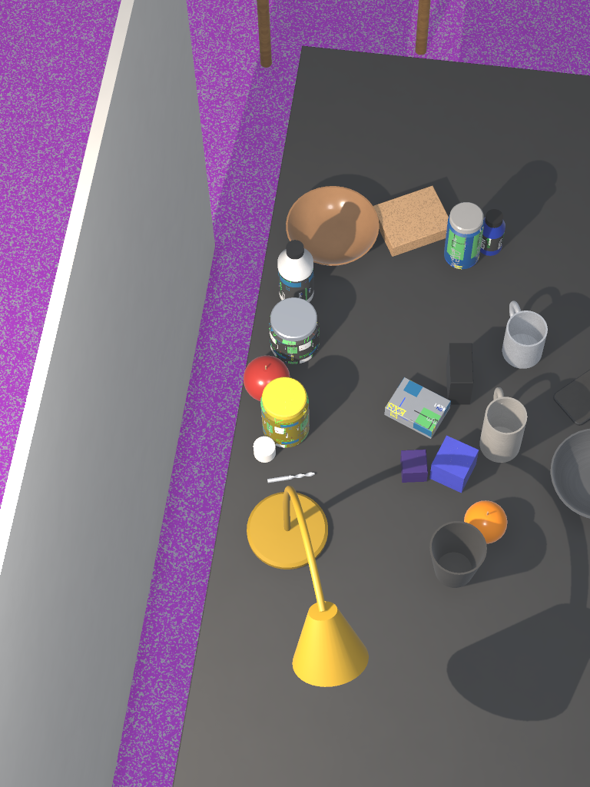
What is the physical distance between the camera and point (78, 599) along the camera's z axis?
8.989ft

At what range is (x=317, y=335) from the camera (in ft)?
9.164

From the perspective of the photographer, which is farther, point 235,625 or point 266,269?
point 266,269

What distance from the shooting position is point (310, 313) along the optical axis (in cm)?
276.8

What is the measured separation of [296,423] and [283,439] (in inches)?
2.11

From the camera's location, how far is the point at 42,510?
2.395 metres

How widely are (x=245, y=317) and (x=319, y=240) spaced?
855 millimetres

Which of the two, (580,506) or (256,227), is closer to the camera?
(580,506)

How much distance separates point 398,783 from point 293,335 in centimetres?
73.9

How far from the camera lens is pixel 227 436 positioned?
3.640m

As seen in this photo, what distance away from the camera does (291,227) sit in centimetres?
291.9

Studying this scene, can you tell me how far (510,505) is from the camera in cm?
271.2

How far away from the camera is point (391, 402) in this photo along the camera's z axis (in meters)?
2.766

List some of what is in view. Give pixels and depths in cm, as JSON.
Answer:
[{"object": "box", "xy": [417, 407], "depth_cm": 276.0}, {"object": "jar", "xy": [285, 412], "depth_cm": 266.1}]

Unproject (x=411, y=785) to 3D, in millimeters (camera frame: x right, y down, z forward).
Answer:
(175, 589, 2515)

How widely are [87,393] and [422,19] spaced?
173.6 centimetres

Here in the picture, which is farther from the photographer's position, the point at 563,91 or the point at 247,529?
the point at 563,91

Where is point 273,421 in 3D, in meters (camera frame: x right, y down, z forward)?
(-0.035, 0.045, 2.678)
